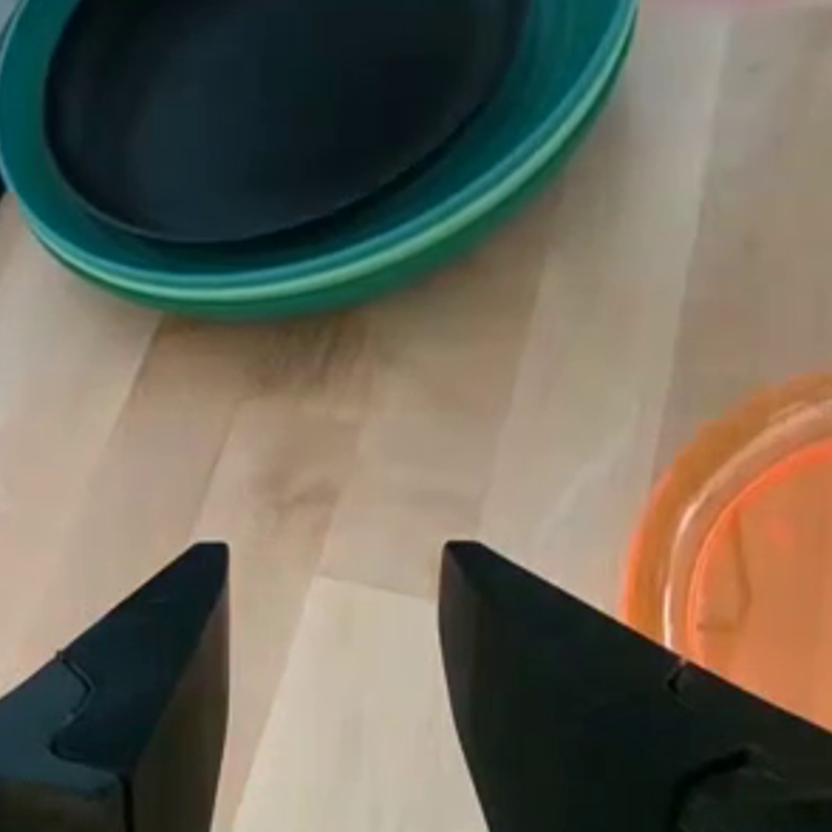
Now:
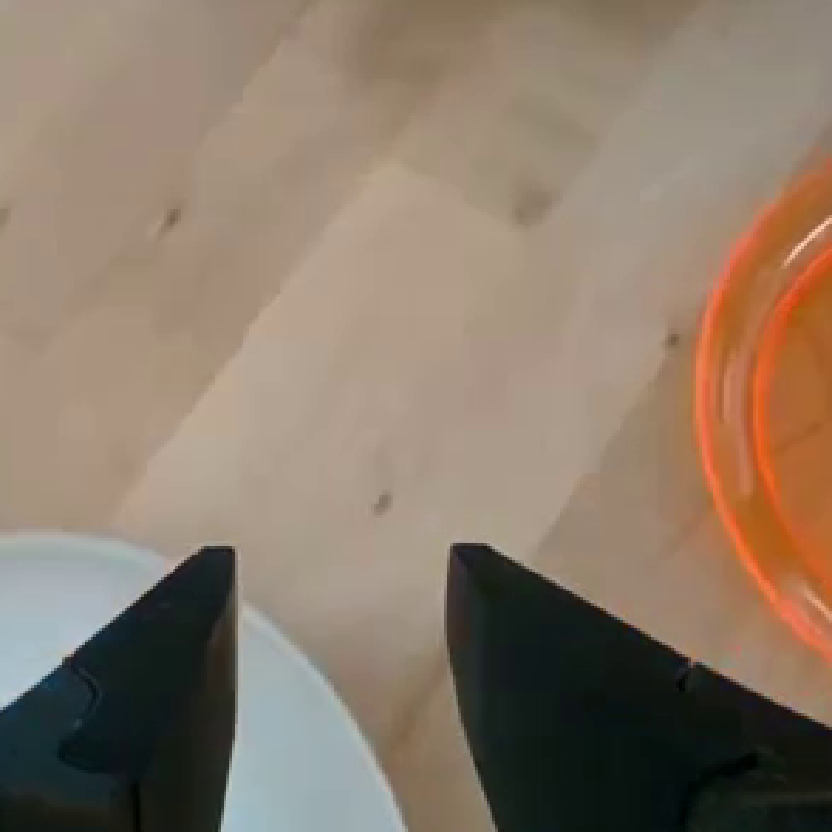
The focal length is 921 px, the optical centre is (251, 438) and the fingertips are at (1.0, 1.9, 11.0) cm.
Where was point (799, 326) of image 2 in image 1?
[710, 609]
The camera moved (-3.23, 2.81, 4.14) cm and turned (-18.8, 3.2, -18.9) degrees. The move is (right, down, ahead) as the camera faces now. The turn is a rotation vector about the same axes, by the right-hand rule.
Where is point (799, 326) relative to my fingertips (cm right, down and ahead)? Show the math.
Match in image 1: (710, 609)
Lens distortion: small
Corrected for the turn = (710, 609) rotated by (18.8, -3.2, 18.9) degrees = (608, 433)
Disparity in x = 608 - 799 = -191 px
Pixels from centre = 608 - 251 = 357 px
Depth = (focal length * move right - pixels from centre * move ahead) / disparity = (921 * (-3.23) - 357 * 4.14) / (-191) = (-2974.83 - 1477.98) / (-191) = -4452.81 / (-191) = 23.3 cm
Right of the camera ≈ 14.0 cm
Down from the camera ≈ -2.9 cm
Offset = (right, down, depth) - fingertips = (14.0, -2.9, 23.3) - (1.0, 1.9, 11.0) = (13.0, -4.8, 12.3) cm
Between the fingers? no
